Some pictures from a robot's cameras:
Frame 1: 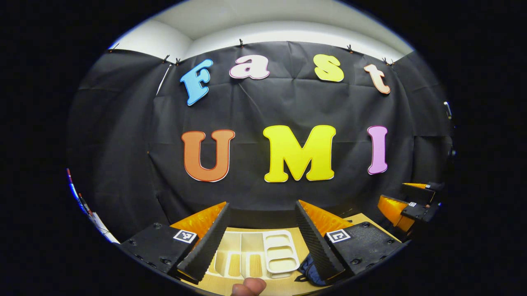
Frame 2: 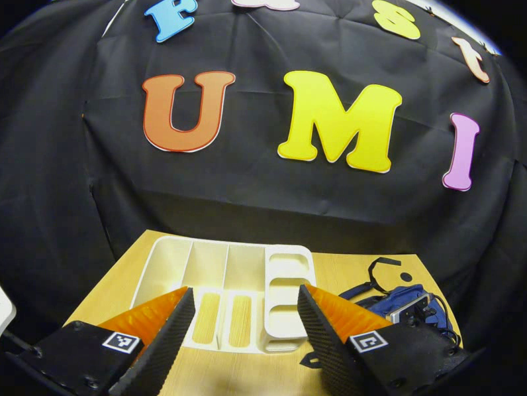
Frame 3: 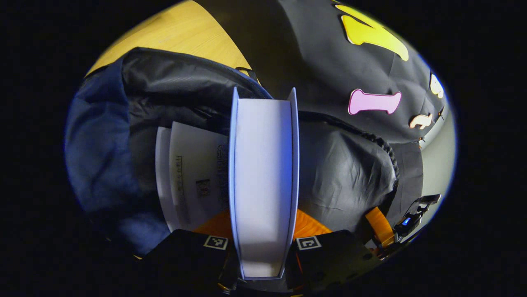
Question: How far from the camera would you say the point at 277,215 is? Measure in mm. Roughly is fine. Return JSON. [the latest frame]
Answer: {"result_mm": 82}

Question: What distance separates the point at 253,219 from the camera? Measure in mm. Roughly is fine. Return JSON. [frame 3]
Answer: {"result_mm": 81}

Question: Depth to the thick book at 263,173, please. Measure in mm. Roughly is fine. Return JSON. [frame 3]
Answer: {"result_mm": 86}

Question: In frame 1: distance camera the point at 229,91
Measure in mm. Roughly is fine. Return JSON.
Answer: {"result_mm": 571}

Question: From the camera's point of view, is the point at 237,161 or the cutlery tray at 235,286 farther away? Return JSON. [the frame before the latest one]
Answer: {"result": "point at 237,161"}

